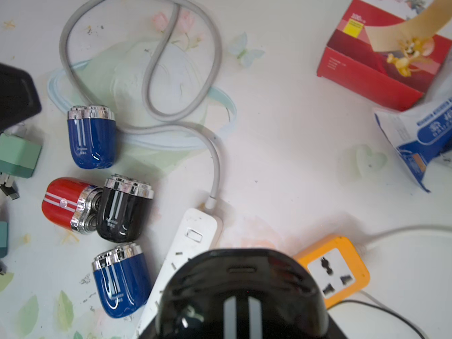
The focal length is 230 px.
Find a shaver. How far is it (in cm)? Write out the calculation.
Pixel: (90, 121)
Edge pixels: (69, 137), (116, 136)
Size in the image = sqrt((116 - 69)^2 + (137 - 136)^2) = 47 px
Actual size ≈ 5.3 cm
Depth = focal length * actual size / size in the image = 230 * 5.3 / 47 = 25.9 cm
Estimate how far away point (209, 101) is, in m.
0.289
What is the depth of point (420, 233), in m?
0.237
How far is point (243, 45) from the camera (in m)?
0.291
